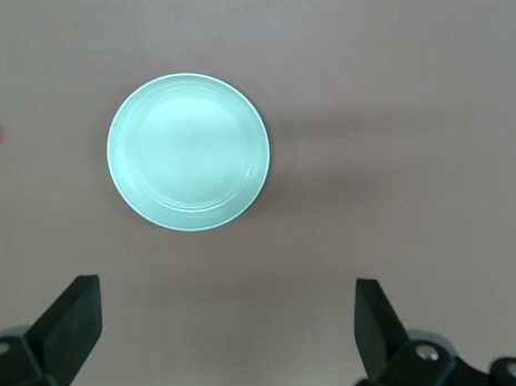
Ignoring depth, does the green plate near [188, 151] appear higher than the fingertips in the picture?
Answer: Yes
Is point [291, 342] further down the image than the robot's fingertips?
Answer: Yes
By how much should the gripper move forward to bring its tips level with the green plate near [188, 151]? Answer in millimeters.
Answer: Approx. 390 millimeters
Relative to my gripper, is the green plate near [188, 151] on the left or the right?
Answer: Left
